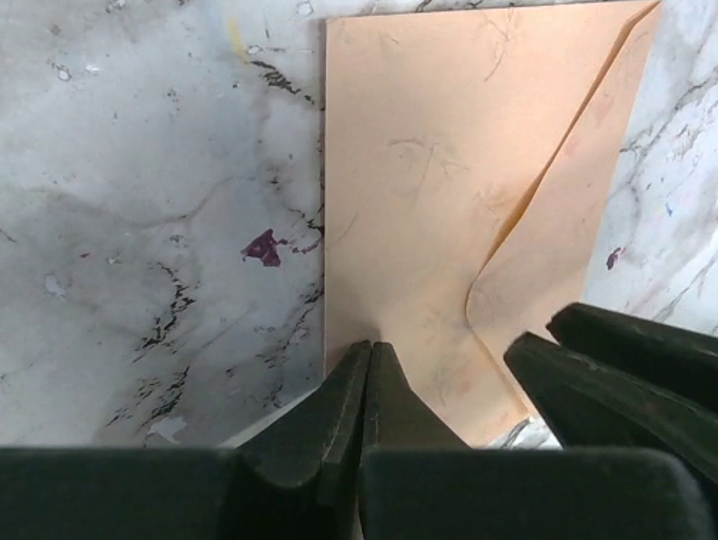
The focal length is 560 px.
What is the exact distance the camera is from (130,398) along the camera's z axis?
0.118 meters

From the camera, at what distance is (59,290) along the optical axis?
100mm

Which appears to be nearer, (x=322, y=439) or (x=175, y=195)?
(x=322, y=439)

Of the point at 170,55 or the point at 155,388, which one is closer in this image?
the point at 170,55

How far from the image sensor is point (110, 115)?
0.092 m

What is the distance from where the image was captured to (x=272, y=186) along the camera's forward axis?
11.4cm

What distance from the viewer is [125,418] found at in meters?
0.119

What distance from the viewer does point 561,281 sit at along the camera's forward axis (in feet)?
0.641

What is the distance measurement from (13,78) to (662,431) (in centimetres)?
12.6

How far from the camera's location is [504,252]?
167 mm

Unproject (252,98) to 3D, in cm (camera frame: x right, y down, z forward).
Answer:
(-1.9, -3.1, 10.3)

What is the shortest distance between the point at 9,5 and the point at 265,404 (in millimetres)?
96

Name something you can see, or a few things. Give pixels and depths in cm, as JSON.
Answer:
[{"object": "marble table", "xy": [105, 149], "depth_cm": 9.3}]

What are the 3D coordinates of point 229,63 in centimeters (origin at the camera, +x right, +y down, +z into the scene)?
(-2.2, -3.5, 9.8)

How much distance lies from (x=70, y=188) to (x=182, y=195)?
1.8 centimetres

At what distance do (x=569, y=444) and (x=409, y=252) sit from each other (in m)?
0.062

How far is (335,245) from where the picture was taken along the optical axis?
0.130 metres

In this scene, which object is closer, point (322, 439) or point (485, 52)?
point (322, 439)
